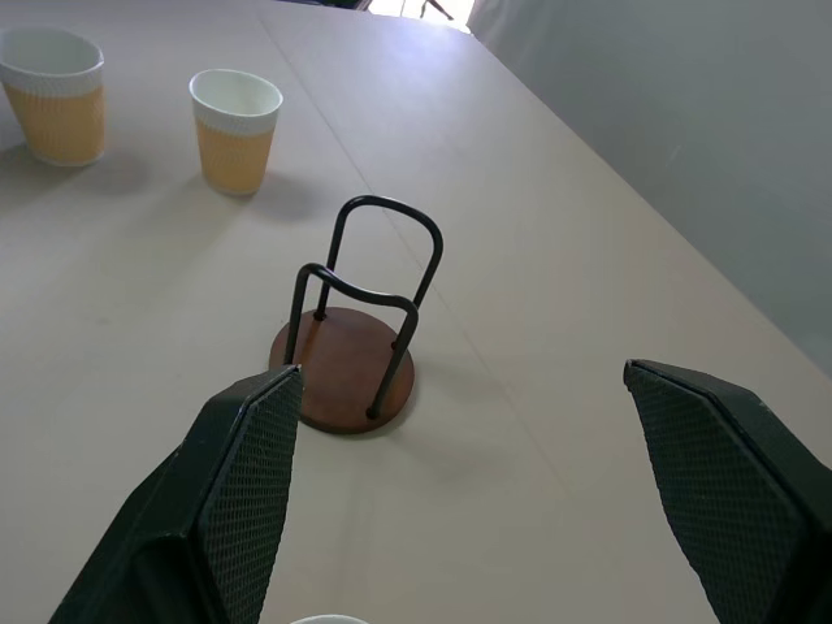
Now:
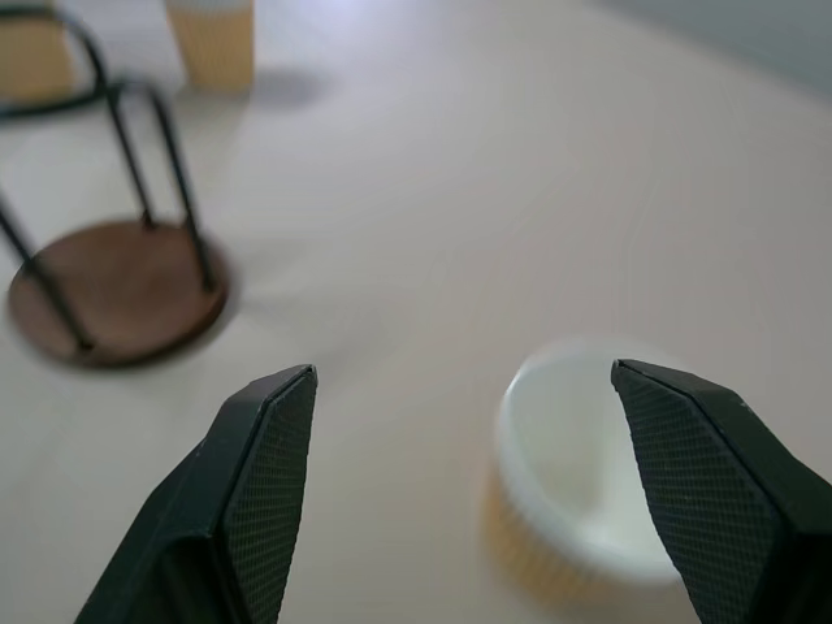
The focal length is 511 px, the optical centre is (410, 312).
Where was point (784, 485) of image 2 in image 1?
on the gripper
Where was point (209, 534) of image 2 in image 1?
on the gripper
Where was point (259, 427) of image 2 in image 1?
on the gripper
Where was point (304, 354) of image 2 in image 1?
hidden
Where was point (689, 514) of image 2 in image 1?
on the gripper
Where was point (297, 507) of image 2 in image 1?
on the gripper
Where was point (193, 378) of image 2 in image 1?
[82, 481]
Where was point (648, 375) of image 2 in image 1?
on the gripper
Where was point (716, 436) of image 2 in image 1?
on the gripper
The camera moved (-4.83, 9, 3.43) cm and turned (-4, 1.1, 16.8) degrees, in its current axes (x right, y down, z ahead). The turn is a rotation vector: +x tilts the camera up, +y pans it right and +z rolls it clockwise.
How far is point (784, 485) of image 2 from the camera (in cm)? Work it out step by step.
Match in image 1: it moves with the camera, so can't triangulate
Estimated depth: about 6.2 cm
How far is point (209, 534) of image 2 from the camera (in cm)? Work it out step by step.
Match in image 1: it moves with the camera, so can't triangulate
Estimated depth: about 5.8 cm
